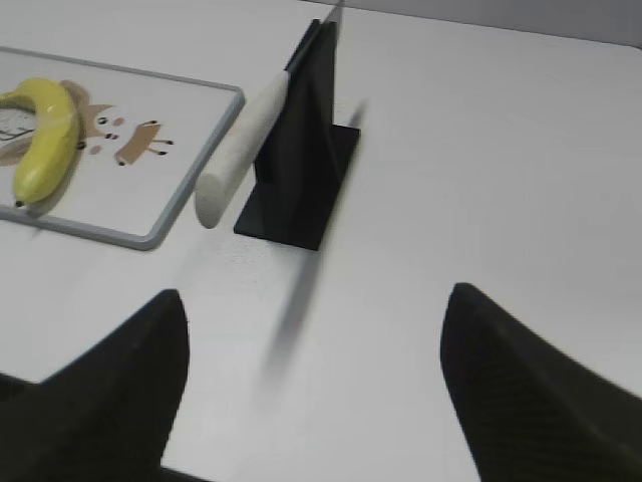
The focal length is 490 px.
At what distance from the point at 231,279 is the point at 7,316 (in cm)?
17.1

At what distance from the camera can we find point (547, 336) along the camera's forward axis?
1.200 feet

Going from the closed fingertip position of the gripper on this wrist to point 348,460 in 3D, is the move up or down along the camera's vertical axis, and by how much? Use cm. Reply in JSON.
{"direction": "down", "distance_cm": 12.6}

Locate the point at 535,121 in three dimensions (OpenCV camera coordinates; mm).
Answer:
(219, -105, 511)

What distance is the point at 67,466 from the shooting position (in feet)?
0.212

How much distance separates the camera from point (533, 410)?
0.077 metres

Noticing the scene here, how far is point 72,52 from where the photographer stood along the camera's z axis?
1.940 feet

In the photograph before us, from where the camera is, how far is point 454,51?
1.932 feet

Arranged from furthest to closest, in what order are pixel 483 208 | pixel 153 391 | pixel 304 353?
pixel 483 208
pixel 304 353
pixel 153 391

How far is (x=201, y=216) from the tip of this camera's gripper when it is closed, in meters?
0.173

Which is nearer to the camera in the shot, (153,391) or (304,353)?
(153,391)

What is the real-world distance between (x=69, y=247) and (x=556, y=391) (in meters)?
0.428

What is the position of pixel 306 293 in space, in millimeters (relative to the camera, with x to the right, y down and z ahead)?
(-13, 57, 391)

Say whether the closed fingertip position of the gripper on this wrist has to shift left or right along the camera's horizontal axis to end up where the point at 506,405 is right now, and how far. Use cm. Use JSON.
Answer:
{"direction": "right", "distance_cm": 3.4}

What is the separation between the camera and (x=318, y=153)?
1.421 ft

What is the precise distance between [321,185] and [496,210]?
15.8cm

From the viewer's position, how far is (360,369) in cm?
35.3

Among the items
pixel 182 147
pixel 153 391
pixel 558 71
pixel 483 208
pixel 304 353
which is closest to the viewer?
pixel 153 391

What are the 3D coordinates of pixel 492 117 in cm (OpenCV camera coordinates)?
(17.6, -10.9, 51.5)

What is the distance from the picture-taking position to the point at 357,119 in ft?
1.700

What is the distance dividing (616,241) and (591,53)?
27.8 centimetres

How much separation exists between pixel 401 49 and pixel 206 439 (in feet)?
1.551

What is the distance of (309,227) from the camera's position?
1.399 feet

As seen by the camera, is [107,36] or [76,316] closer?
[76,316]

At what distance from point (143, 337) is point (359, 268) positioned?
0.319m

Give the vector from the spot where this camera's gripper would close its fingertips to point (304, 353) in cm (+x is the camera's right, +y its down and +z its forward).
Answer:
(-1.2, 7.1, 23.9)

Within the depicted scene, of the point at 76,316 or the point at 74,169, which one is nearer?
the point at 76,316
